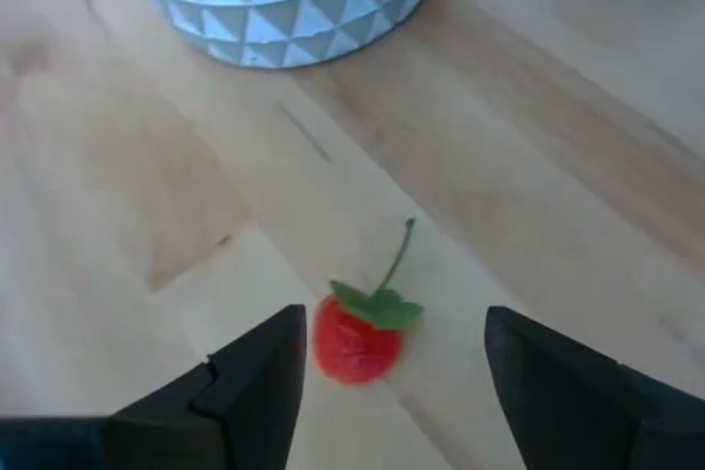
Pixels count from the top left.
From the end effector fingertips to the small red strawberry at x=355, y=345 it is 0.024 m.
